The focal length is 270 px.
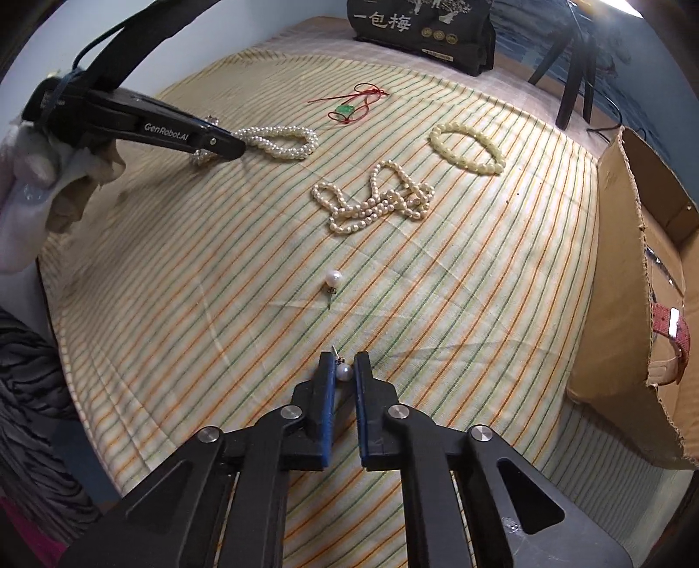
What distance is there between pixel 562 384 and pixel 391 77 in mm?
312

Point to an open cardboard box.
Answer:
(620, 261)

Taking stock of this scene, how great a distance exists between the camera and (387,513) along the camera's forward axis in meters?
0.092

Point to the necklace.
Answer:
(278, 140)

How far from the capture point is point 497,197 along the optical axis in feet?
0.488

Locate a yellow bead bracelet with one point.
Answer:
(437, 140)

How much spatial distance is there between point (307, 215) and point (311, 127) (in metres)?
0.097

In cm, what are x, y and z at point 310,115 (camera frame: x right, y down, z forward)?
(-2.9, -15.5, 20.0)

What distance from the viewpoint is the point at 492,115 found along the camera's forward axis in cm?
18.5

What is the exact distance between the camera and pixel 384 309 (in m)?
0.130

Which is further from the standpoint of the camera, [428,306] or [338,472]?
[428,306]

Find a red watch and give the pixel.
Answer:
(668, 327)

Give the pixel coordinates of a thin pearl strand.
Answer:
[375,202]

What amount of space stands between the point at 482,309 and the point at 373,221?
0.253ft

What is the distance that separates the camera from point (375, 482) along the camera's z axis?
0.099 metres

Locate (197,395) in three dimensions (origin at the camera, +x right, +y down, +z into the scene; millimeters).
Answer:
(-80, 57, 123)

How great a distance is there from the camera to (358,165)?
0.169 meters

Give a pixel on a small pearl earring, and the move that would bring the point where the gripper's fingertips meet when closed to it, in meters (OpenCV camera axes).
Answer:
(344, 373), offset (-0.001, 0.001, -0.011)

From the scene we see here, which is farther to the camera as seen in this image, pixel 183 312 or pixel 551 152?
pixel 551 152

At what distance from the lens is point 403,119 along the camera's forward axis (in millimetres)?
188

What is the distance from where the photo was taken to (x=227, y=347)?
0.434ft

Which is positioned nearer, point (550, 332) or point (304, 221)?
point (550, 332)

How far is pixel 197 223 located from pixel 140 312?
7.5cm
